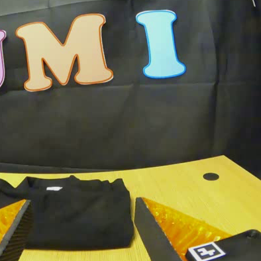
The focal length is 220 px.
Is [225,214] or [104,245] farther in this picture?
[225,214]

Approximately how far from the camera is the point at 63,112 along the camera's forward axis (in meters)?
0.78

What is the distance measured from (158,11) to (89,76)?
1.321 ft

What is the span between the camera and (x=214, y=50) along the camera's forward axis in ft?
2.53

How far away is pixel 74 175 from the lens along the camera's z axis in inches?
26.67

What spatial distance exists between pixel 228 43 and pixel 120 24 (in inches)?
17.64

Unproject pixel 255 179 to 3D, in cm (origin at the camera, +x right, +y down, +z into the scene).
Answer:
(39.1, 16.5, 57.1)

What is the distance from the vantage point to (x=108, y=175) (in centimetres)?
67.4

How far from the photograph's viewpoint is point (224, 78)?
79.3cm

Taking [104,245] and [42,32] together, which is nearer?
[104,245]

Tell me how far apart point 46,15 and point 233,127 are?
0.89 m

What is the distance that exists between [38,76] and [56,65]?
0.09m

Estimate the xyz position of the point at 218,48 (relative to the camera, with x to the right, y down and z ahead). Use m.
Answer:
(0.370, -0.354, 0.770)

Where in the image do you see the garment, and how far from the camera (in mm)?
[61,220], 382 mm

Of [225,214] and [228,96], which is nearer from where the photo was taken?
[225,214]

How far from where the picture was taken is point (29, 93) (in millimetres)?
756

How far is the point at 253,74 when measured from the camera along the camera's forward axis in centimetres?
80.2

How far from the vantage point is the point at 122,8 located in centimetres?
71.9
